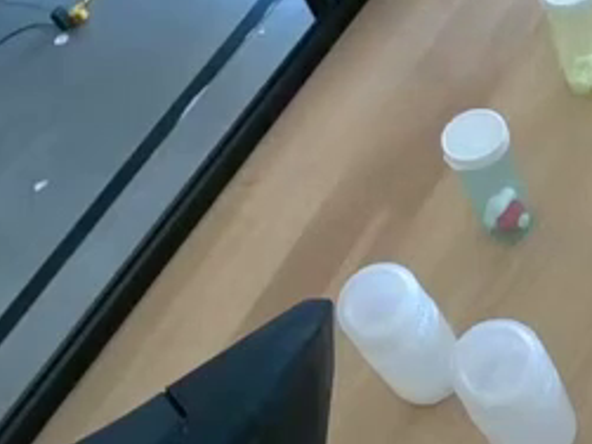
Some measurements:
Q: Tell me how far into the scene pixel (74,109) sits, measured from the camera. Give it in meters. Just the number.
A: 2.49
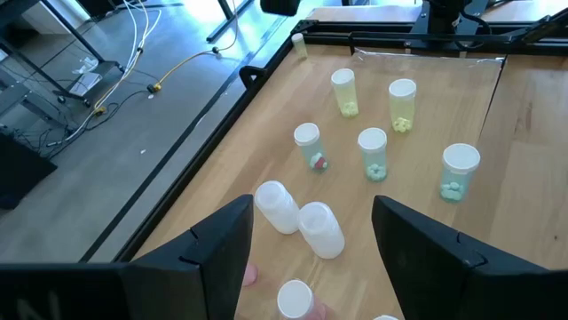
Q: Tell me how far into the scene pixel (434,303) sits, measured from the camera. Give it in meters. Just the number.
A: 0.07
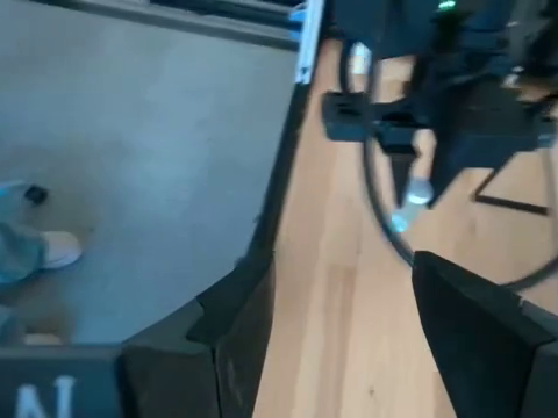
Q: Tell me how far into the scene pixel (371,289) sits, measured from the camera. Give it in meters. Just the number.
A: 0.42
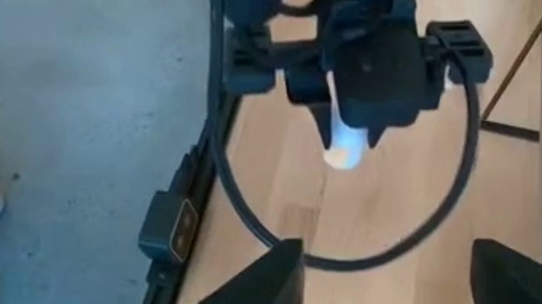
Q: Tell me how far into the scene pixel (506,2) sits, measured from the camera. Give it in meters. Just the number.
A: 0.57
